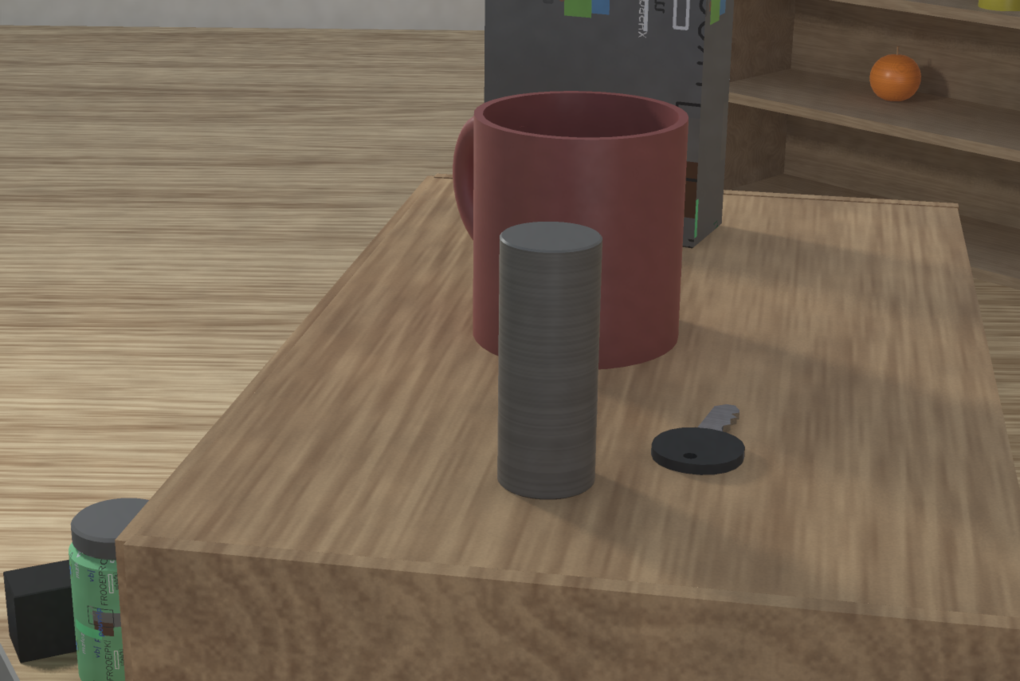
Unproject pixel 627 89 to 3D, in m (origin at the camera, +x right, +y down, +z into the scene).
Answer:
(0.046, -0.098, 0.688)

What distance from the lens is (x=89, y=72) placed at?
294.7 centimetres

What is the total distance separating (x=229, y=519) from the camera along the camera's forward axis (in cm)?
46.7

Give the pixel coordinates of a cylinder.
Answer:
[548, 358]

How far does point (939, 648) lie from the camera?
421 mm

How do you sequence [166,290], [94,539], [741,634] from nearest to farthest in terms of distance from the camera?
[741,634], [94,539], [166,290]

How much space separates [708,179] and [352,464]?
0.256 m

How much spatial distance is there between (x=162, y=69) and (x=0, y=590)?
1.840 meters

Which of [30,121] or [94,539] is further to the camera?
[30,121]

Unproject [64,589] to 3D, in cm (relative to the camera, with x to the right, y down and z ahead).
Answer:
(-29.5, 16.5, 116.8)

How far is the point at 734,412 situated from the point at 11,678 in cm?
70.7

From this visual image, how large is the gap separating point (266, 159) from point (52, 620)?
1324mm

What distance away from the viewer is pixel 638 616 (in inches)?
17.03

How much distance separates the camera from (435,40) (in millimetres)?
3255

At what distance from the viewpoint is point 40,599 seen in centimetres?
116.3

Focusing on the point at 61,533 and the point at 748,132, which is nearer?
the point at 61,533

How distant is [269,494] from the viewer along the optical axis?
18.98 inches

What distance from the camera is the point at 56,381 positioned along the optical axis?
164.5cm
